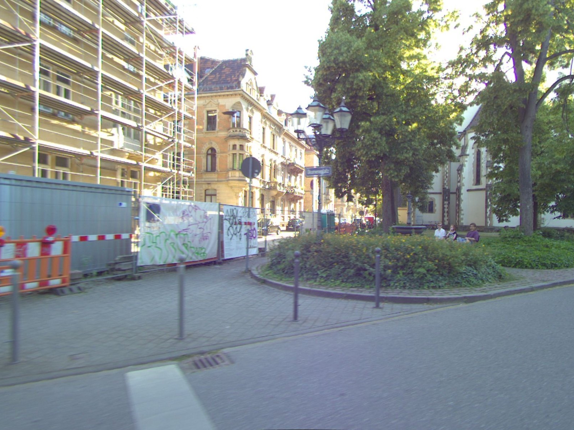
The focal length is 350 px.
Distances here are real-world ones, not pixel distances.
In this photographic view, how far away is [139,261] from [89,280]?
43.9 inches

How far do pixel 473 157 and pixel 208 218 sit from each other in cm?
4049

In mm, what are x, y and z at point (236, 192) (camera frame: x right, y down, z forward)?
(-4946, -2151, 35547)

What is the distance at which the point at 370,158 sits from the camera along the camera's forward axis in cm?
1491

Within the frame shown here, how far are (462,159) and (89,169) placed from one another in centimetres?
4031

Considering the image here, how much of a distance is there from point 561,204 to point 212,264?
60.5 ft

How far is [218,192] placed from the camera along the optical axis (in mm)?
36118

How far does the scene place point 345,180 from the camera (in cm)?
2719

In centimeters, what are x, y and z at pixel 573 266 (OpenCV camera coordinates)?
(915, 159, 1081)

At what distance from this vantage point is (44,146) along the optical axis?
1570cm

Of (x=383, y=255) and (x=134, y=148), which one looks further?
(x=134, y=148)

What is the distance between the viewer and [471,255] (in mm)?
8460

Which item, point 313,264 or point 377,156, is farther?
point 377,156

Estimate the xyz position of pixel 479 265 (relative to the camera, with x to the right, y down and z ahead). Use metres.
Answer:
(4.84, 1.22, 8.62)

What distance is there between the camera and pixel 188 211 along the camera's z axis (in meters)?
10.5

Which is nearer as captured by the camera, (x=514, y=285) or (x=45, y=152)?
(x=514, y=285)

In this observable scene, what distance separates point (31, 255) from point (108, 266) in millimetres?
1896

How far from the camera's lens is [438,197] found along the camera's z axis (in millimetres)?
47955

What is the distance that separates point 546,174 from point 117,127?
25120mm

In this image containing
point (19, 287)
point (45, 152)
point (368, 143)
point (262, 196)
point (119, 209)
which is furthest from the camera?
point (262, 196)

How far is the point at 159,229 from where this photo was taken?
938 cm

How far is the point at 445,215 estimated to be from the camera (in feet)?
153

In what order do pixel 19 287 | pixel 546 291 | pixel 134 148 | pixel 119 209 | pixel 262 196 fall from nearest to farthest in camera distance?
pixel 19 287 < pixel 546 291 < pixel 119 209 < pixel 134 148 < pixel 262 196
